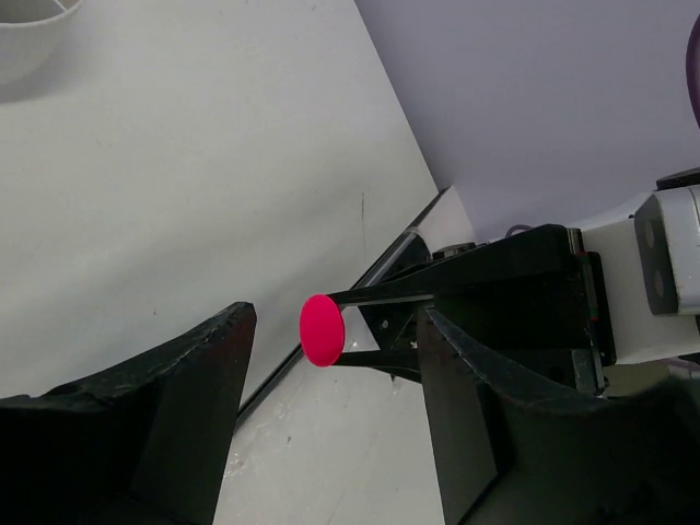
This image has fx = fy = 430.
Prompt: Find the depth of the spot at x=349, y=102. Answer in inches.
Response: 23.6

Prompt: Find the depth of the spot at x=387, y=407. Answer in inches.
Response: 20.7

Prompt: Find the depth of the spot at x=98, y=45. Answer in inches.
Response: 13.4

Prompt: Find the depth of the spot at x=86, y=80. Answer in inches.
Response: 12.9

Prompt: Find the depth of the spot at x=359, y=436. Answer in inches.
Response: 18.7

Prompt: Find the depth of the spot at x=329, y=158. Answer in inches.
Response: 21.2

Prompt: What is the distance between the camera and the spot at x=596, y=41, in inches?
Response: 23.1

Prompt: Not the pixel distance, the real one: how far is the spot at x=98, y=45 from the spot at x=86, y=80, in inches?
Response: 1.4

